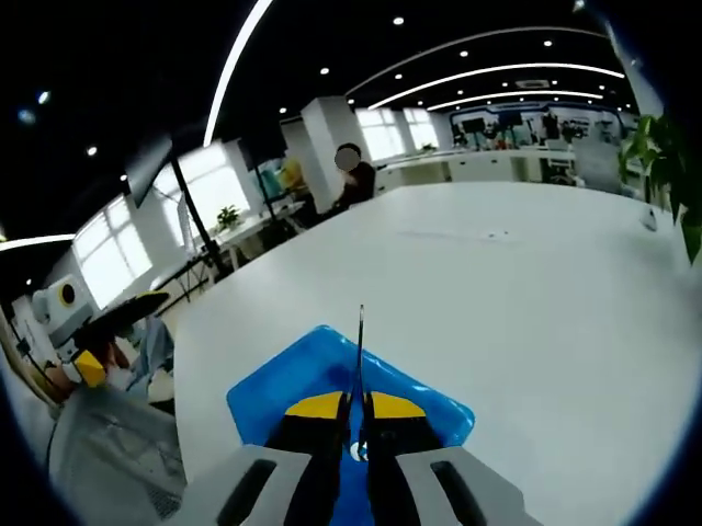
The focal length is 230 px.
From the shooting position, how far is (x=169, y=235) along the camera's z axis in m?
3.02

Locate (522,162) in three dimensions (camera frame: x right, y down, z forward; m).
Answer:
(2.047, -1.435, 2.001)

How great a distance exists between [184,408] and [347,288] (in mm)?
324

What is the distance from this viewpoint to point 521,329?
7.52 inches

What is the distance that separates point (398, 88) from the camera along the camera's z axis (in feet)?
12.03

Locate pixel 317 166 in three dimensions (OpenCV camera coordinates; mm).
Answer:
(-760, -2328, 4275)

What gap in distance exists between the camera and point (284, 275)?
0.53m

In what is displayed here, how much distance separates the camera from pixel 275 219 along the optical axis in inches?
69.91

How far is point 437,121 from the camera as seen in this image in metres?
5.21

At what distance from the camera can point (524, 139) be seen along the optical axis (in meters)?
3.06

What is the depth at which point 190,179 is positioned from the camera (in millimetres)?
3044

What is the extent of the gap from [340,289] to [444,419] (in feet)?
0.96

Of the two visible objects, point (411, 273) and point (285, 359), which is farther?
point (411, 273)

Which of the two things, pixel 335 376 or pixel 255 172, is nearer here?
pixel 335 376

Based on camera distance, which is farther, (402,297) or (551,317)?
(402,297)

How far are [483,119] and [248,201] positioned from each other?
501.5cm

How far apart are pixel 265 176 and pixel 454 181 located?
78.72 inches

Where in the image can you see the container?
(274,390)

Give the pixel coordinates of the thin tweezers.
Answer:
(361, 339)
